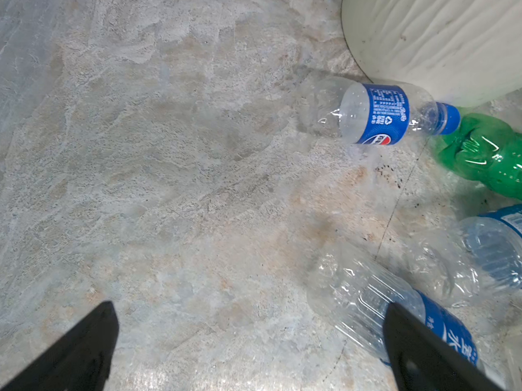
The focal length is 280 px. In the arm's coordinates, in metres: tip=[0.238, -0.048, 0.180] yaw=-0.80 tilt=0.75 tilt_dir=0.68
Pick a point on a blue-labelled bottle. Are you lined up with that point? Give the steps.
Blue-labelled bottle: at (360, 299)
Going straight down, the gripper lands at: (231, 267)
Gap right in the image ≈ 0.116 m
Gap up in the image ≈ -0.025 m
Image right, in the arm's axes = (cos(yaw), sin(yaw)) = (cos(-0.80), sin(-0.80)) = (0.697, -0.717)
Image up, in the arm's axes = (-sin(yaw), cos(yaw)) = (0.717, 0.697)
Move = gap right × image right + gap up × image up = 0.116 × (0.697, -0.717) + (-0.025) × (0.717, 0.697) = (0.063, -0.101) m
Goal = tip + move = (0.238, -0.048) + (0.063, -0.101) = (0.301, -0.149) m
Length of the move = √(0.063² + (-0.101)²) = 0.119 m
Lined up (within 0.02 m)? 0.119 ≥ 0.02, so no
